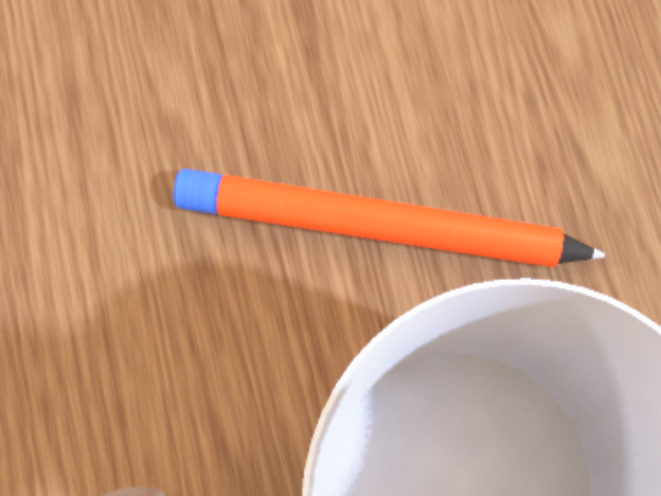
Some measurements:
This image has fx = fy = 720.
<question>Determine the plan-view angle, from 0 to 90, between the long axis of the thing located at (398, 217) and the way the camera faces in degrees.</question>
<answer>80°</answer>
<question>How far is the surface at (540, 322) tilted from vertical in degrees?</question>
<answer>2°</answer>
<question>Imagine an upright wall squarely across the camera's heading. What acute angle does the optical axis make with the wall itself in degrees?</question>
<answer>16°</answer>
